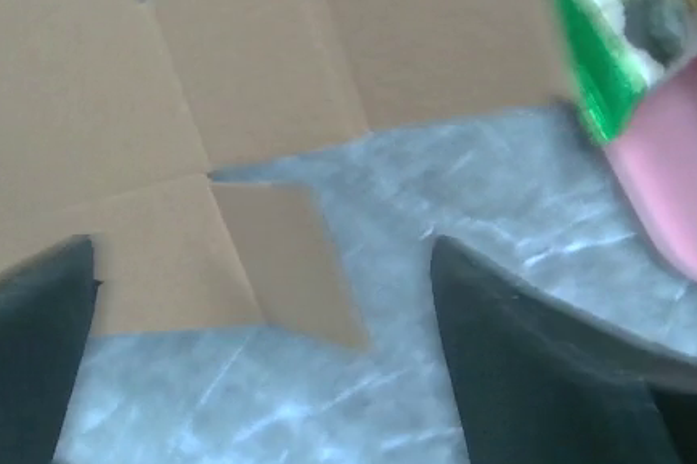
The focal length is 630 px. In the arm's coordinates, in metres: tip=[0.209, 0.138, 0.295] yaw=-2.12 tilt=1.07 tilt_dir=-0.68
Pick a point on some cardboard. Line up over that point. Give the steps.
Cardboard: pixel (44, 8)
Going straight down, the gripper lands at: (216, 265)
Error right in the picture ≈ -0.070 m
Error up in the picture ≈ 0.099 m
Picture right, in the arm's axes = (cos(yaw), sin(yaw)) = (cos(-2.12), sin(-2.12)) = (-0.522, -0.853)
Picture up, in the arm's axes = (-sin(yaw), cos(yaw)) = (0.853, -0.522)
Move = error right · picture right + error up · picture up = -0.070 · (-0.522, -0.853) + 0.099 · (0.853, -0.522) = (0.121, 0.008) m
Target = tip + move = (0.209, 0.138) + (0.121, 0.008) = (0.330, 0.146) m
Length of the move = √(0.121² + 0.008²) = 0.121 m
Lined up before the move (within 0.02 m)? 0.121 ≥ 0.02, so no
